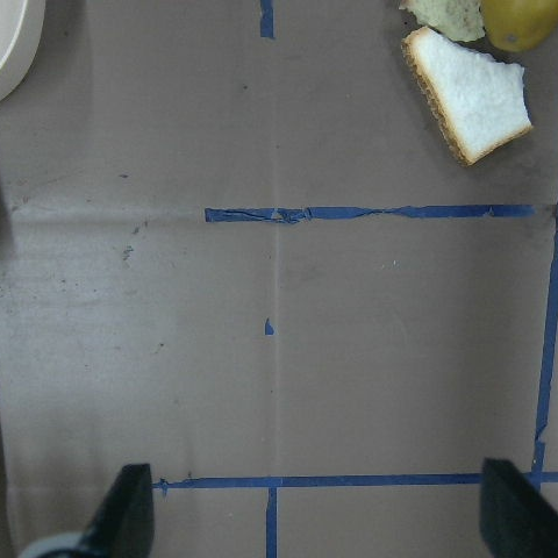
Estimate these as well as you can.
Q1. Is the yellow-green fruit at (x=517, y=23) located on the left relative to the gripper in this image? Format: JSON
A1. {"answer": false}

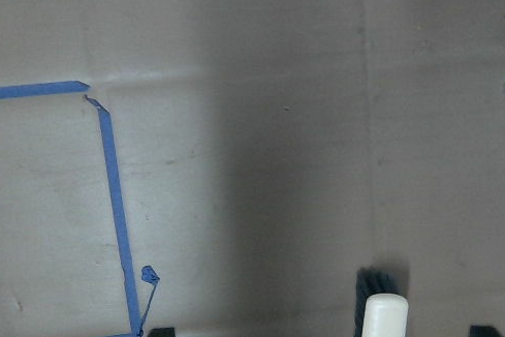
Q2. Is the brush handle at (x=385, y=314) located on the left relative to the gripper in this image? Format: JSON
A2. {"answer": false}

